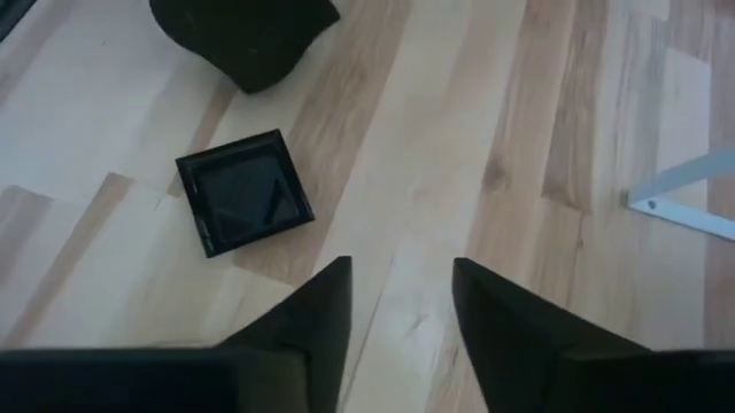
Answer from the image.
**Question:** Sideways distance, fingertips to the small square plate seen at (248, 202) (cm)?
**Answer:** left: 8 centimetres

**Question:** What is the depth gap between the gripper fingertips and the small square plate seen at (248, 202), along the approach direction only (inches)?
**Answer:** 4 inches

